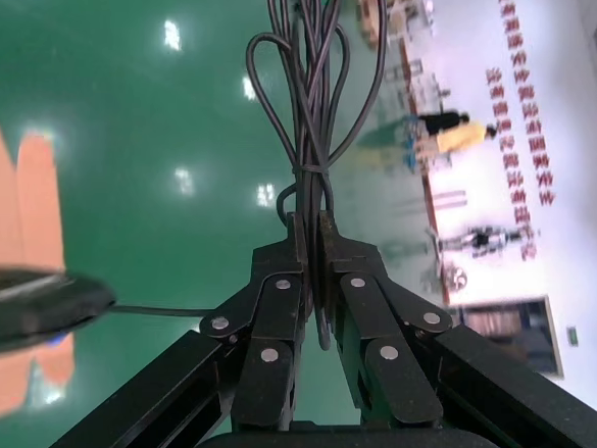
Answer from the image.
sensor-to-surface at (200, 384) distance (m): 0.09
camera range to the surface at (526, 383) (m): 0.08
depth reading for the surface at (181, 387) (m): 0.08
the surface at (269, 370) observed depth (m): 0.09
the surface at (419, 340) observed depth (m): 0.10
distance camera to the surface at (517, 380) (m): 0.08
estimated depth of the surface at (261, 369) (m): 0.09
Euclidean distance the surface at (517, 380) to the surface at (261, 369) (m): 0.05
